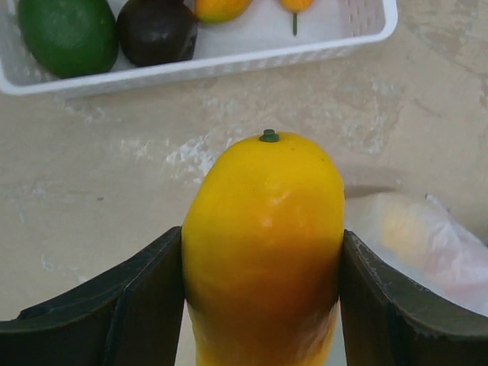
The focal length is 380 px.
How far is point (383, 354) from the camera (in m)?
0.078
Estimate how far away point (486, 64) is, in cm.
39.8
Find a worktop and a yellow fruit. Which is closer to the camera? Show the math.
Worktop: at (481, 91), depth ≈ 39.8 cm
Yellow fruit: at (262, 198), depth ≈ 11.2 cm
Comparison: 11.2 < 39.8
Closer: yellow fruit
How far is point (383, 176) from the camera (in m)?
0.386
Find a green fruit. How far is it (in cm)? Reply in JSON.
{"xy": [66, 19], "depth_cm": 27.3}
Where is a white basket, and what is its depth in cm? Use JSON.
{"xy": [196, 67], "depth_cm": 27.6}
